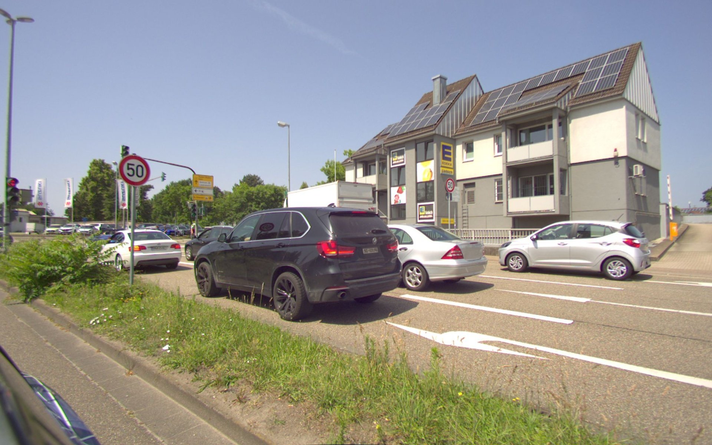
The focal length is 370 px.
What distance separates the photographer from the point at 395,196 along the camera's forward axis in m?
29.5

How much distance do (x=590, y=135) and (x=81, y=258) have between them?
23927mm

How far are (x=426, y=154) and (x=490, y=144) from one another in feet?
19.0

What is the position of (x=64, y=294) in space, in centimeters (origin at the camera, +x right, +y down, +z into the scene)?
(-527, 132, 682)

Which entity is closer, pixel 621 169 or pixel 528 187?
pixel 621 169

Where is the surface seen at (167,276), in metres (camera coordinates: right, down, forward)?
(-5.54, 1.61, 11.18)

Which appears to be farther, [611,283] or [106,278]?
[611,283]

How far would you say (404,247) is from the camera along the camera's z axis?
225 inches

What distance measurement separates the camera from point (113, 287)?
773cm

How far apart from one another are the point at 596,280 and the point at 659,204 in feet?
67.2

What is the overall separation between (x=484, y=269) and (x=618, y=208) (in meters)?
17.6

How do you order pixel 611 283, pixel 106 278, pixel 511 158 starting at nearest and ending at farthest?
pixel 106 278, pixel 611 283, pixel 511 158

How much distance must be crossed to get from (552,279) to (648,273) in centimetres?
198

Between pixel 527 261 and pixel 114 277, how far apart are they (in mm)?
10257

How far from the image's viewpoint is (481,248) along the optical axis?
7041mm

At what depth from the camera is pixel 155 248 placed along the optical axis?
1160 cm

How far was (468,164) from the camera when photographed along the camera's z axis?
27013 millimetres

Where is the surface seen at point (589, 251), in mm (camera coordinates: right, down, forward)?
(6080, 764, 9433)

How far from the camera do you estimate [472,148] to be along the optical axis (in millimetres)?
26636

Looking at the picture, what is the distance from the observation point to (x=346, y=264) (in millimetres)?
4940

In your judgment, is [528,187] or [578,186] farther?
[528,187]

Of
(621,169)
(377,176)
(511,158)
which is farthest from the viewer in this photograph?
(377,176)

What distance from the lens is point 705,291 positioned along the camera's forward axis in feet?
24.0
